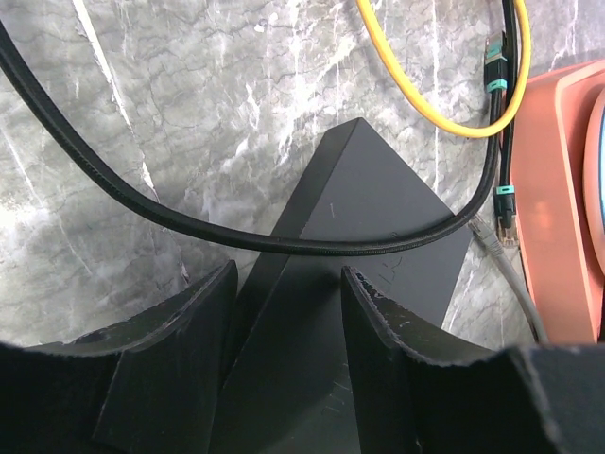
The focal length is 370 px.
**Question:** please estimate depth for the salmon tray at x=558, y=189
No need to be exact.
**Answer:** 25 centimeters

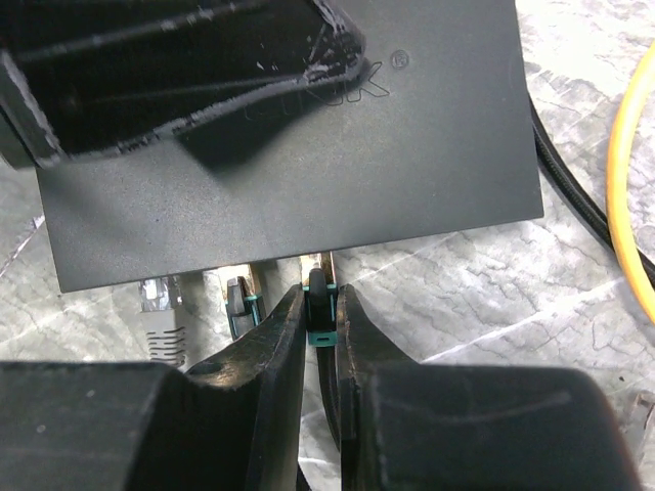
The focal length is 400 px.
**Question:** please estimate depth for point x=504, y=82
No need to be exact.
**Answer:** 12 centimeters

